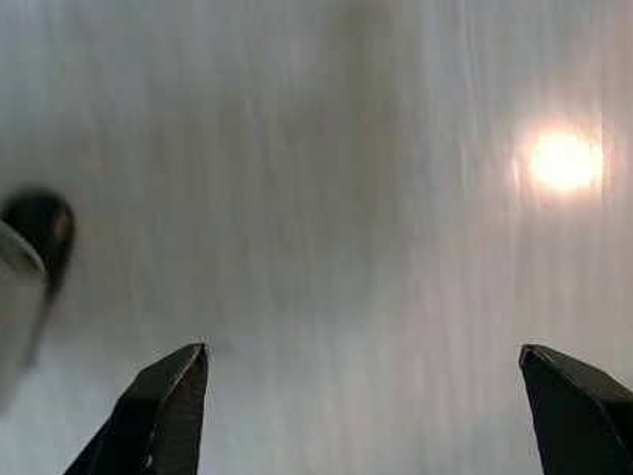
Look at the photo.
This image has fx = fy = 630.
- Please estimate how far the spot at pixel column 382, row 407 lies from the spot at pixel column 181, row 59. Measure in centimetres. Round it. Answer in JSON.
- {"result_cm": 38}
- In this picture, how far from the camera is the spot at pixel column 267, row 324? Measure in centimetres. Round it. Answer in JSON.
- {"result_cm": 59}
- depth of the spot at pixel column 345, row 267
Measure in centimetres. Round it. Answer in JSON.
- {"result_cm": 60}
